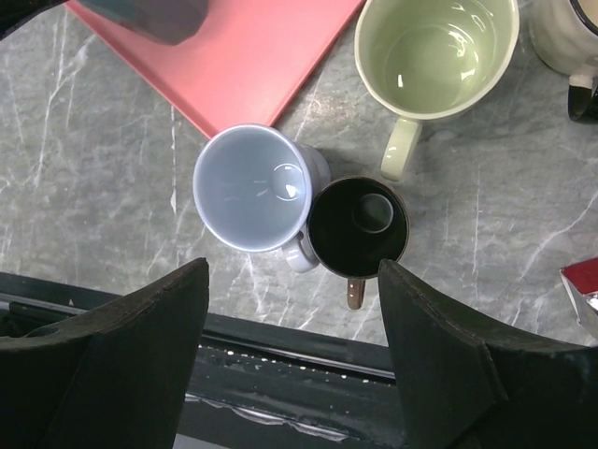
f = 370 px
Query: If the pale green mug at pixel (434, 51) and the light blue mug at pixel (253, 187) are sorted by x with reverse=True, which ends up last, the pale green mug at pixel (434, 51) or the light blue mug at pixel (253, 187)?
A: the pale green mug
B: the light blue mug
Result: B
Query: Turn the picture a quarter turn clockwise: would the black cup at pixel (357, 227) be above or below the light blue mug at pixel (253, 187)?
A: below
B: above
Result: A
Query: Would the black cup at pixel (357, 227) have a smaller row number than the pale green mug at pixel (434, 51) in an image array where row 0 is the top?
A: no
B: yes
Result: A
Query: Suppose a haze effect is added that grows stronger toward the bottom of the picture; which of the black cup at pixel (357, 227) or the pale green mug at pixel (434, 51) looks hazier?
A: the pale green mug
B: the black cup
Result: B
